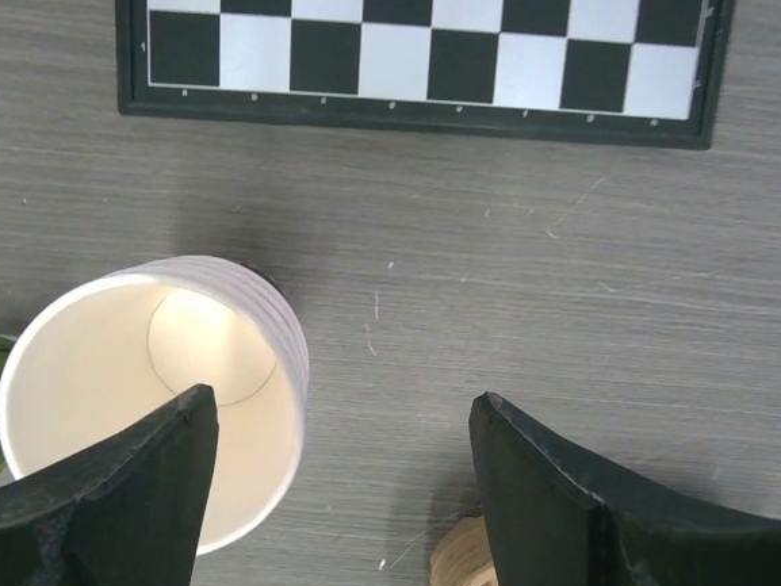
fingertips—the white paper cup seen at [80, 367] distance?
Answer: Roughly 0.108 metres.
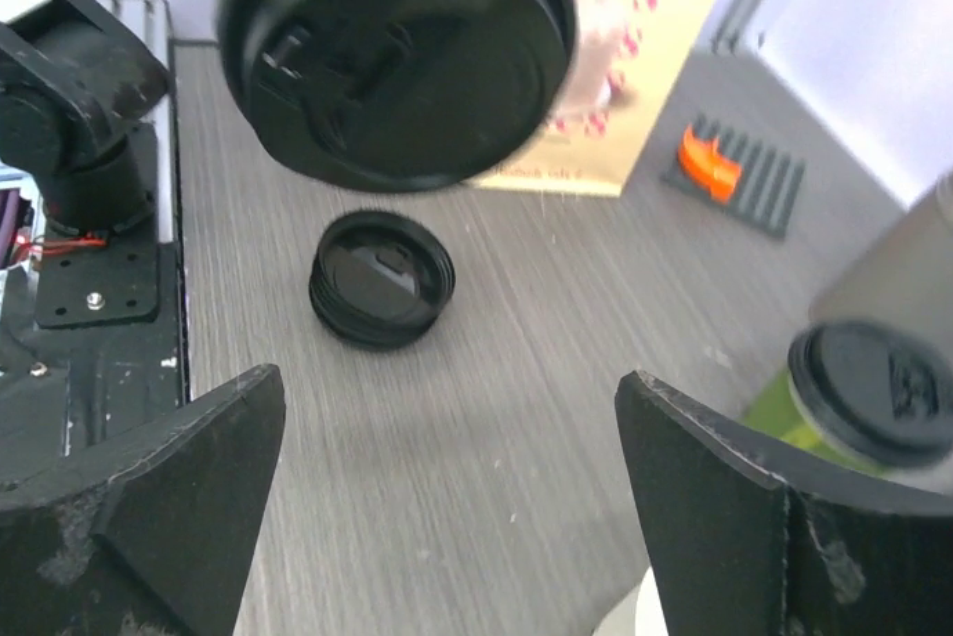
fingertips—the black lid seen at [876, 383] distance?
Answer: Roughly 0.278 metres.
